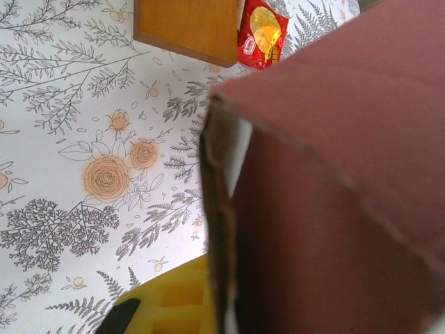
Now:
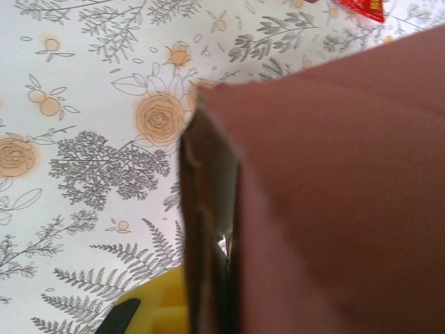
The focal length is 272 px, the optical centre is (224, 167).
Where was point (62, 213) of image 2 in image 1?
[15, 282]
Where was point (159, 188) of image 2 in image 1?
[110, 240]
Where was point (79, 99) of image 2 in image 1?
[27, 170]
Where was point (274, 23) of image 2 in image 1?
[198, 86]
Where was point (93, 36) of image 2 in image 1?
[37, 113]
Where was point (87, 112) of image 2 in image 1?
[36, 181]
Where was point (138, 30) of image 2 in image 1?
[79, 103]
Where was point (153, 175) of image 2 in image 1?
[104, 229]
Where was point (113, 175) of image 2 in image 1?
[65, 236]
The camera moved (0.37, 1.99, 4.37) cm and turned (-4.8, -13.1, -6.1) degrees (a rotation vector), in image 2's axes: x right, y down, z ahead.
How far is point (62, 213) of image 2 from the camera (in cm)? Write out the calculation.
Match in image 1: (15, 282)
Lens distortion: small
Corrected for the turn = (15, 282) rotated by (4.8, 13.1, 6.1) degrees = (96, 227)
Shift in x = 96 - 62 = 34 px
Pixels from centre = 96 - 224 = -128 px
Depth = (focal length × move right - pixels from centre × move ahead) / shift = (272 × 0.37 - (-128) × 4.37) / 34 = (100.64 - (-559.36)) / 34 = 660 / 34 = 19.4 cm
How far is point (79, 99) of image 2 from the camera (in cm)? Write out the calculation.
Match in image 1: (27, 170)
Lens distortion: small
Corrected for the turn = (27, 170) rotated by (4.8, 13.1, 6.1) degrees = (111, 133)
Shift in y = 133 - 99 = 34 px
Pixels from centre = 133 - 167 = -34 px
Depth = (focal length × move down - pixels from centre × move ahead) / shift = (272 × 1.99 - (-34) × 4.37) / 34 = (541.28 - (-148.58)) / 34 = 689.86 / 34 = 20.3 cm
